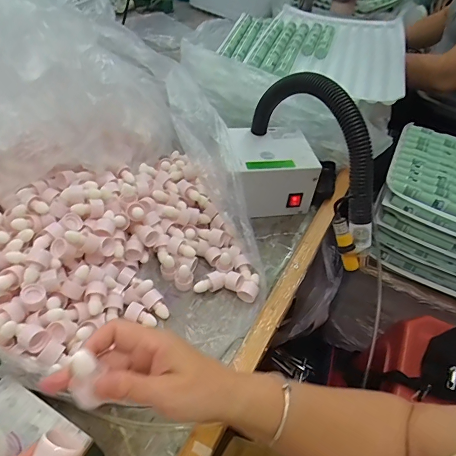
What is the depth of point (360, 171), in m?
0.49
